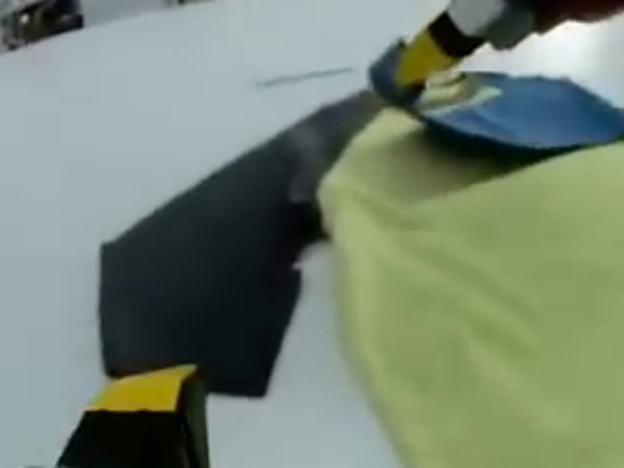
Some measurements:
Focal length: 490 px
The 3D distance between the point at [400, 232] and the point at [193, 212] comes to 163mm.
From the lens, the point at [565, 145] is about 362mm away.
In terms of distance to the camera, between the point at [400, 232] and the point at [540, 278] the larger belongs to the point at [400, 232].
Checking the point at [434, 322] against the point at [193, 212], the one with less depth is the point at [434, 322].
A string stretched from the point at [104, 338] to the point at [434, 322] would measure 202mm.
